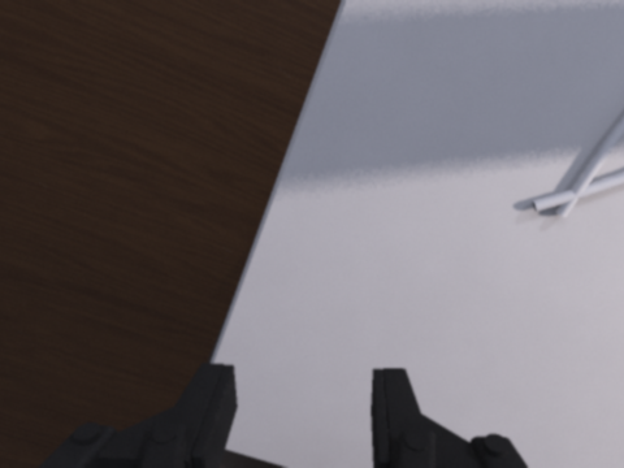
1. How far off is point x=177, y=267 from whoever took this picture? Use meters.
About 1.10 m.
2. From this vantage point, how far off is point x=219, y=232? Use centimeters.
About 106 cm.
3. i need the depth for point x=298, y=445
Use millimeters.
About 323 mm.
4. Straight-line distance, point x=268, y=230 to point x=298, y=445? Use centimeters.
About 15 cm.
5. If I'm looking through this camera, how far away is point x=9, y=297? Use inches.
About 46 in.
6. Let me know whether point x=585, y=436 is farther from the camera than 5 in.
Yes.
